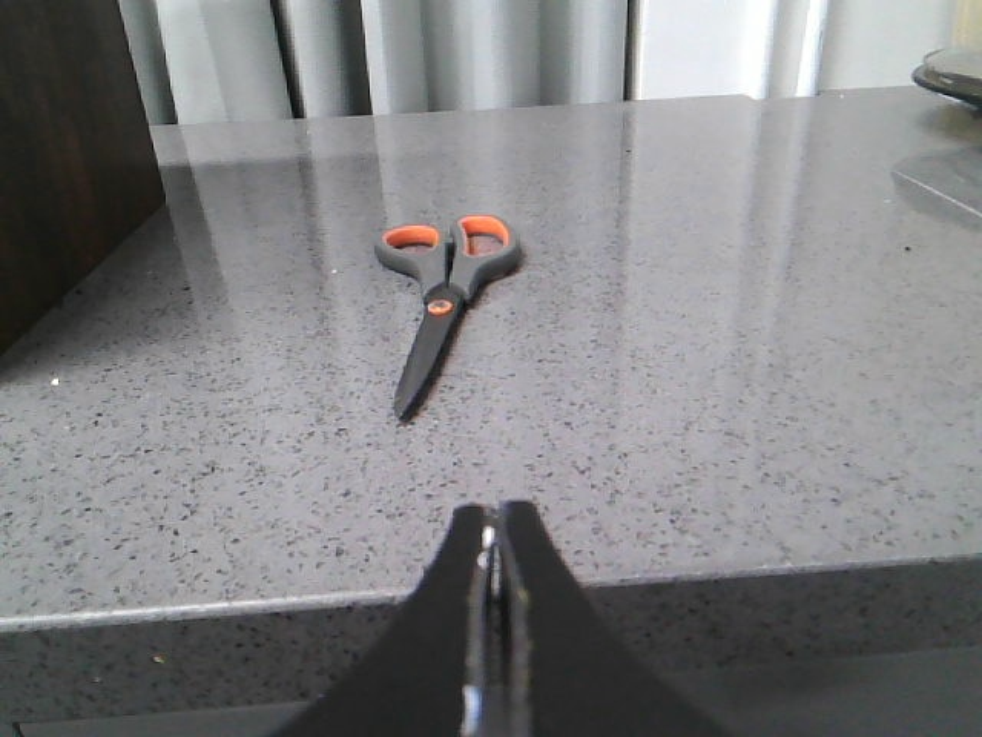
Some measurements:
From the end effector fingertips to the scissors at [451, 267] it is 28 cm.
